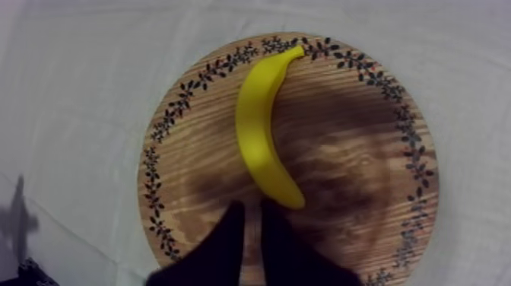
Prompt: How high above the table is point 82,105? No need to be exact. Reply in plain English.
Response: Its height is 0 centimeters.

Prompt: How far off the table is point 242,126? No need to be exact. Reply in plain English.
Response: Its height is 3 centimeters.

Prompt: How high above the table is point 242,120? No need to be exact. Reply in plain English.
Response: Its height is 3 centimeters.

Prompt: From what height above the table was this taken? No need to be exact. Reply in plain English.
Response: The camera is at 28 centimeters.

